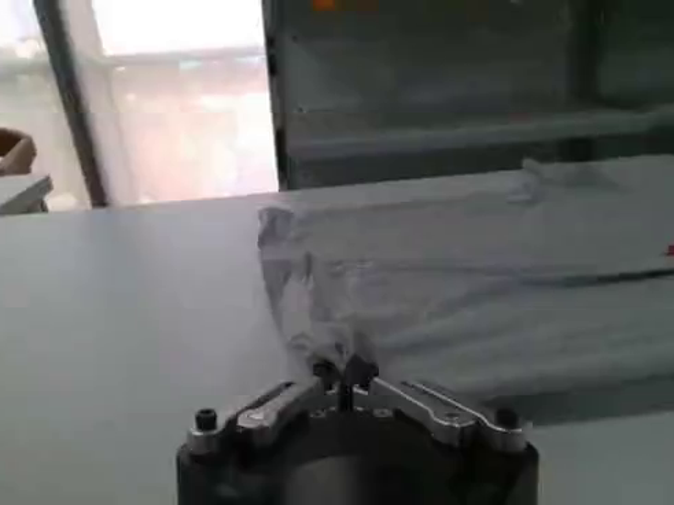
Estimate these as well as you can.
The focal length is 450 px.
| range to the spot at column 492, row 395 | 21 centimetres |
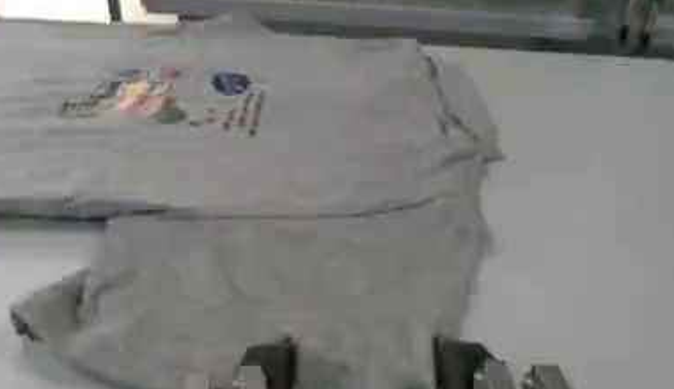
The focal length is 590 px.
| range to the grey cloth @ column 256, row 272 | 27 centimetres |
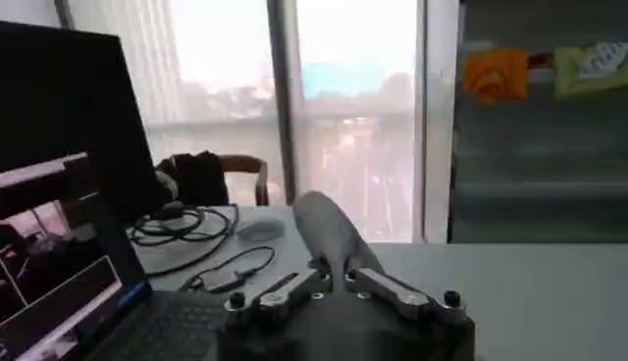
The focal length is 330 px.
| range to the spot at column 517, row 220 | 145 centimetres |
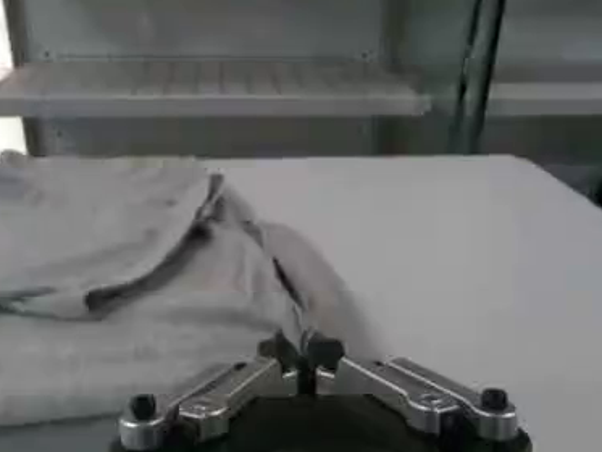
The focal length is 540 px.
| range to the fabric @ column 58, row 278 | 33 centimetres |
